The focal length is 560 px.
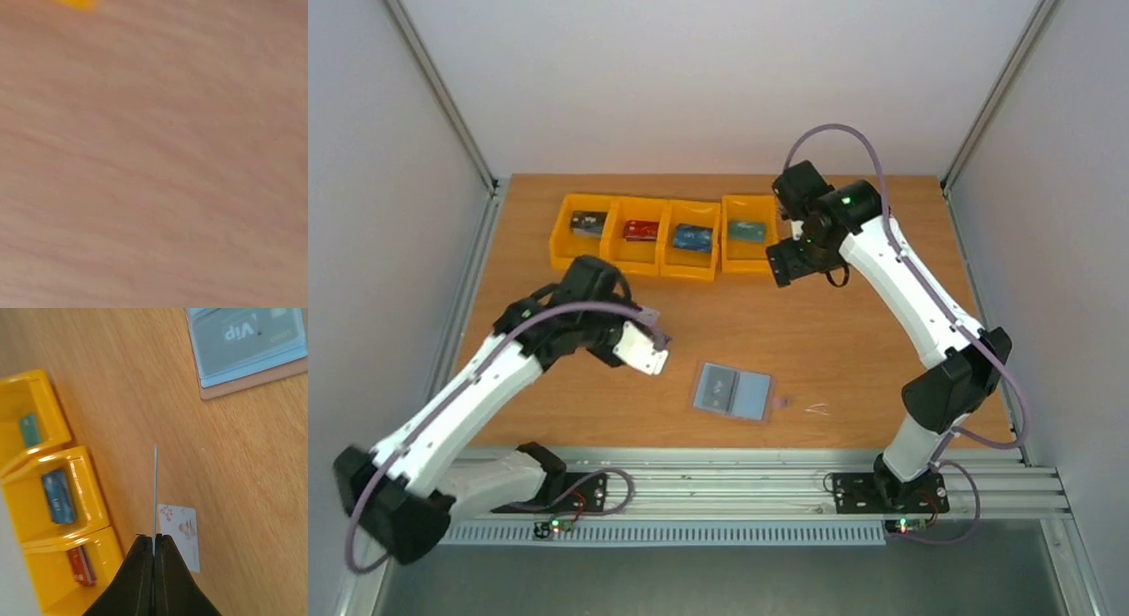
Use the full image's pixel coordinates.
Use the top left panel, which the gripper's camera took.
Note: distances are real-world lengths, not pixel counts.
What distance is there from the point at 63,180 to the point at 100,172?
0.87 inches

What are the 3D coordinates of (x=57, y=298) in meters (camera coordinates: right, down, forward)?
(-0.057, 0.085, 0.319)

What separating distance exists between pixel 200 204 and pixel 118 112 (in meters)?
0.07

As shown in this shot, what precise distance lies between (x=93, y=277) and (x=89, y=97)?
0.10 metres

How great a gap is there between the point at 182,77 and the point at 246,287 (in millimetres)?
133

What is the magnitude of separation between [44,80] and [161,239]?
0.377 ft

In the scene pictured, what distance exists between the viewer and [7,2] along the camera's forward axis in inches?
12.44

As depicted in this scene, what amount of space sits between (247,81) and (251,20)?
3.6 centimetres

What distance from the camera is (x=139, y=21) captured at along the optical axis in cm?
33.2

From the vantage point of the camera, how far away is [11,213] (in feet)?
1.03

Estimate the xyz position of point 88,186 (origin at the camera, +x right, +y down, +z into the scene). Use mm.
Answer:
(-38, 19, 324)

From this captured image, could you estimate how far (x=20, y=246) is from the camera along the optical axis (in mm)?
315

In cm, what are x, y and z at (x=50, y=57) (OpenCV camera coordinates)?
(-5.9, -5.4, 32.1)

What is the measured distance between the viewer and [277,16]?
13.81 inches

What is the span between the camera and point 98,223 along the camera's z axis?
325 millimetres

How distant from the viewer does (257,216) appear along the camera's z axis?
13.63 inches

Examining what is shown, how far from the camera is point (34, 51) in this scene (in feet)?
1.04

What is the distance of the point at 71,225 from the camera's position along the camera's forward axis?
1.054 feet
